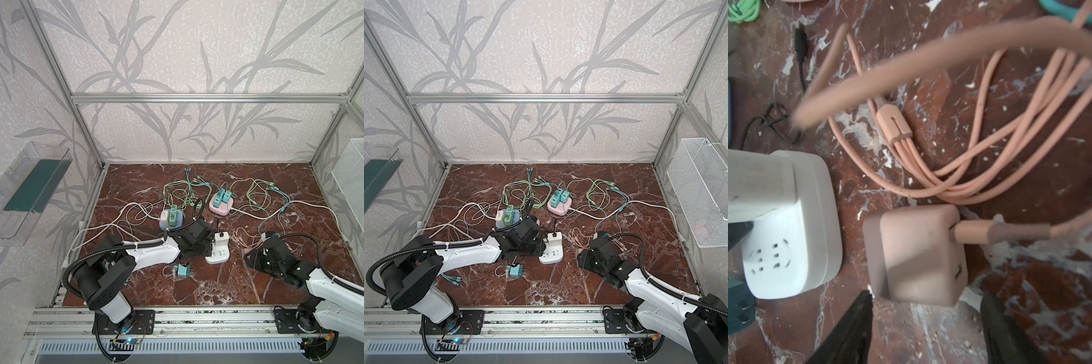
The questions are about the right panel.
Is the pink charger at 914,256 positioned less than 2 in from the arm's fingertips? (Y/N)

Y.

